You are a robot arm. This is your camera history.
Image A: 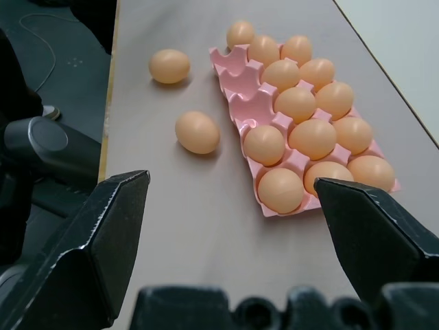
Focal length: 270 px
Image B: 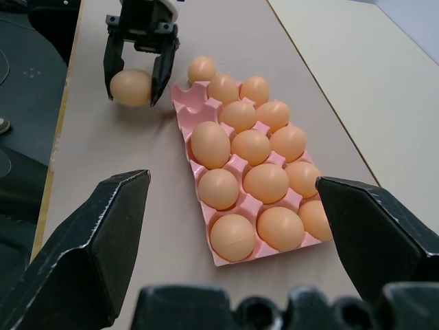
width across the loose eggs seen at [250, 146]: 4.0 centimetres
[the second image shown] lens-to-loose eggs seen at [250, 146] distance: 28.0 centimetres
